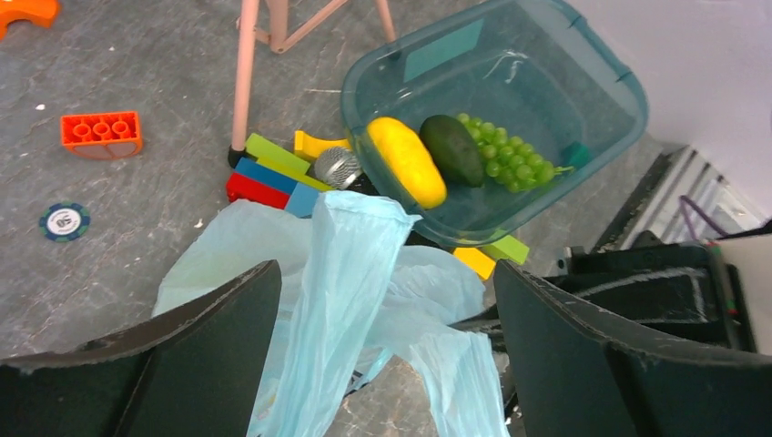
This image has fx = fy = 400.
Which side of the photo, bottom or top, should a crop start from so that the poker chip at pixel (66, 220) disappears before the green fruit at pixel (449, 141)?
bottom

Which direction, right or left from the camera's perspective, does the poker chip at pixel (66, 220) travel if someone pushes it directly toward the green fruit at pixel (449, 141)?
right

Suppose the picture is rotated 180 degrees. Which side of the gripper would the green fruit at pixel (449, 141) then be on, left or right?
left

